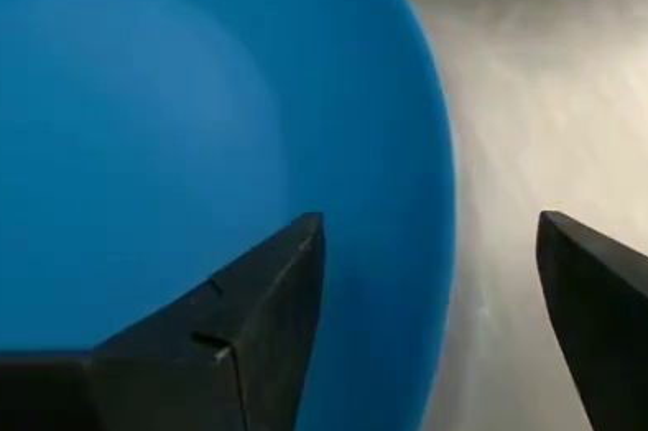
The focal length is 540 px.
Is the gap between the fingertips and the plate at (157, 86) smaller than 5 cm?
No.
